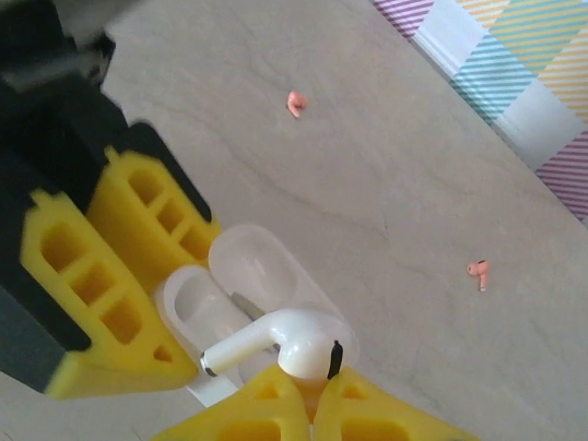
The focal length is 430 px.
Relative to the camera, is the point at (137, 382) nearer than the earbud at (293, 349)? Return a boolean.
false
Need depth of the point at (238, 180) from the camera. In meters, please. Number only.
0.422
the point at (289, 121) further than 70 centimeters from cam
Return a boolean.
false
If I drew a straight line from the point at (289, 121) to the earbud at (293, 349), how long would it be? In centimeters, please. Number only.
42.1
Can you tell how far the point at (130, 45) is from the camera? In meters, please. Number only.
0.475
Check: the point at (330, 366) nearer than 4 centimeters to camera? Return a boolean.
false
